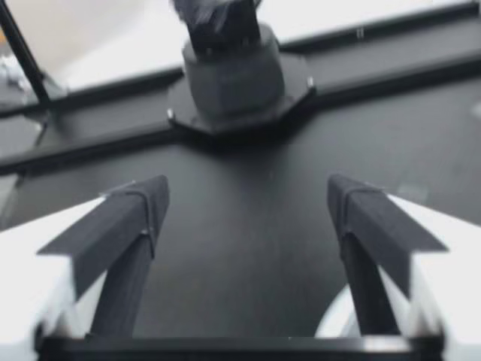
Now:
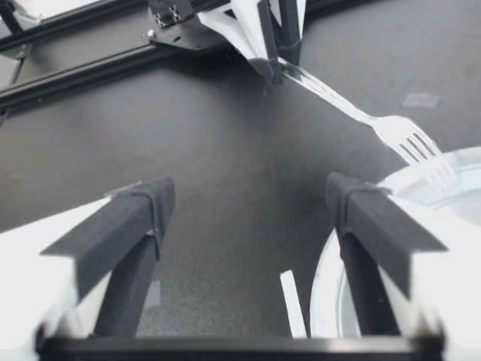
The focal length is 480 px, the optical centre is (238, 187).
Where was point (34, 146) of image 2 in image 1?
[51, 206]
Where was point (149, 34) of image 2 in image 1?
[169, 113]
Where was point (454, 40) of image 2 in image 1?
[444, 140]
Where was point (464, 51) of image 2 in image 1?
[453, 151]
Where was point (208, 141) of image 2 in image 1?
[216, 215]
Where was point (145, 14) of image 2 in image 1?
[166, 95]
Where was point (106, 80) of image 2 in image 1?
[124, 150]
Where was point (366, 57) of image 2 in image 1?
[365, 149]
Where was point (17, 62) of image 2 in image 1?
[41, 126]
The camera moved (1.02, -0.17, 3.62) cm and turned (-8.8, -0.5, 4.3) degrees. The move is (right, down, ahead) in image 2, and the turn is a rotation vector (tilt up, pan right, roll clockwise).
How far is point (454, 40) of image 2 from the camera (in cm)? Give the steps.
Same point in image 1: (444, 140)
Lens distortion: small
With the camera's turn undone = (444, 140) rotated by (8.8, 0.5, -4.3) degrees = (448, 47)
Parallax in y = 47 − 40 = 7 px, too small to triangulate
Depth by eye ≈ 48.2 cm
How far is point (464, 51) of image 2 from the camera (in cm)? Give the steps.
Same point in image 1: (453, 151)
Lens distortion: small
With the camera's turn undone = (453, 151) rotated by (8.8, 0.5, -4.3) degrees = (458, 58)
Parallax in y = 58 − 51 = 7 px, too small to triangulate
Depth by eye ≈ 46.7 cm
